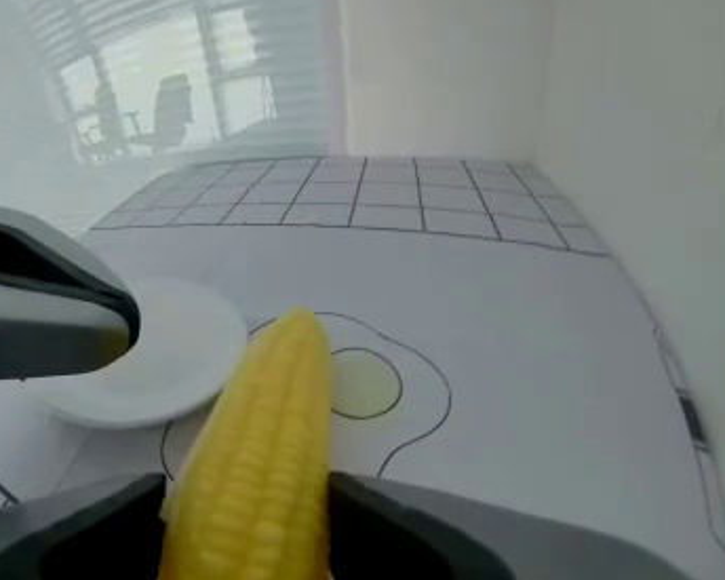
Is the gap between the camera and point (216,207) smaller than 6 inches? No
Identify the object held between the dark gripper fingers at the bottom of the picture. An ear of corn
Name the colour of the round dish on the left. White
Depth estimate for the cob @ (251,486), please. Around 2.8 inches
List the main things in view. There is an ear of corn, a white plate, gripper parts, a white surface with a drawn grid and curved outlines, and office chairs by a window seen at the upper left.
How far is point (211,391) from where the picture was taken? Around 5.6 inches
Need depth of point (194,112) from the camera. Around 17.6 inches
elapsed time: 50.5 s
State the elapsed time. The elapsed time is 50.5 s.
